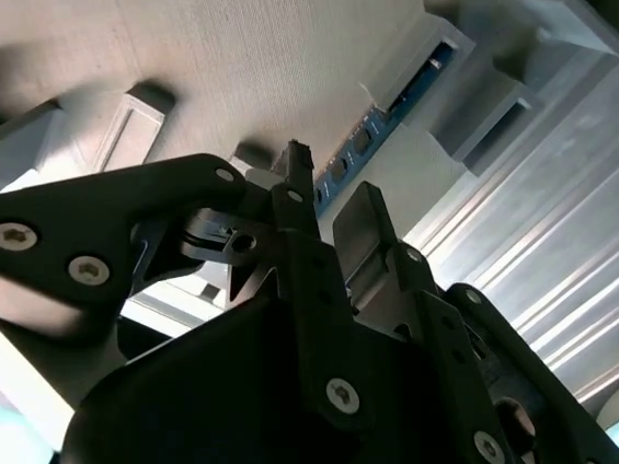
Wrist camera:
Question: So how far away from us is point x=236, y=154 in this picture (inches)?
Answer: 7.2 in.

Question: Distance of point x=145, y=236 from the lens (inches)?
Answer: 3.6 in.

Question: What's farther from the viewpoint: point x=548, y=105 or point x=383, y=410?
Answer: Point x=548, y=105.

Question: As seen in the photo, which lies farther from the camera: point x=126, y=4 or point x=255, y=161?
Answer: Point x=255, y=161.

